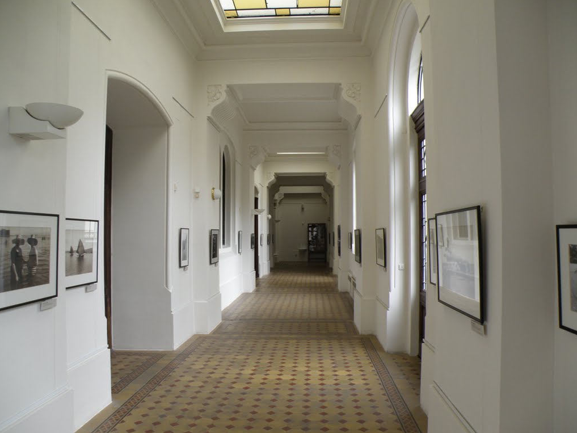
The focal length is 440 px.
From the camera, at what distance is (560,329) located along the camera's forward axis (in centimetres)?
249

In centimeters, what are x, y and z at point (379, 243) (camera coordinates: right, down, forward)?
(165, 48, 790)

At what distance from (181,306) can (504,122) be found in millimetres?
6707

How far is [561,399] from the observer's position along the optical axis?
8.19 feet

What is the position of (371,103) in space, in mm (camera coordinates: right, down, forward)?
(1688, -2301, 8890)

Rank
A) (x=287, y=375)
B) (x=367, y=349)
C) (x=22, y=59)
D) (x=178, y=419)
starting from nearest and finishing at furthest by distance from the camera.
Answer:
1. (x=22, y=59)
2. (x=178, y=419)
3. (x=287, y=375)
4. (x=367, y=349)

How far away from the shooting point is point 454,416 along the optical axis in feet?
10.8

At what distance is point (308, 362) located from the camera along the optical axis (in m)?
6.93

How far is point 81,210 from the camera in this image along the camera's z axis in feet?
15.6

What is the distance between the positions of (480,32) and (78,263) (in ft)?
14.2

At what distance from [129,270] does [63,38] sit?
442 cm

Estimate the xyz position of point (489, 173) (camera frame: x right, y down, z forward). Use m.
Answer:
(1.26, -0.27, 2.74)

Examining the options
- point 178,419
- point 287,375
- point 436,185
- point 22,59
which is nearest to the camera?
point 22,59

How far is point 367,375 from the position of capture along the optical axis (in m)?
6.26

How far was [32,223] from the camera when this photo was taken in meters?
3.51

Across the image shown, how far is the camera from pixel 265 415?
489cm

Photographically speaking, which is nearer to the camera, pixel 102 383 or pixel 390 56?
pixel 102 383

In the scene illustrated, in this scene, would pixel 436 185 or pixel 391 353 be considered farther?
pixel 391 353

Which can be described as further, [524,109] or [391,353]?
[391,353]

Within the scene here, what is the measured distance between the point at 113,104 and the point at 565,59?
20.4 feet

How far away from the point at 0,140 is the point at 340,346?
6.33 metres

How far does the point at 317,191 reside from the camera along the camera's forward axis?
2864 cm

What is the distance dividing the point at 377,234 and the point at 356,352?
2163 mm
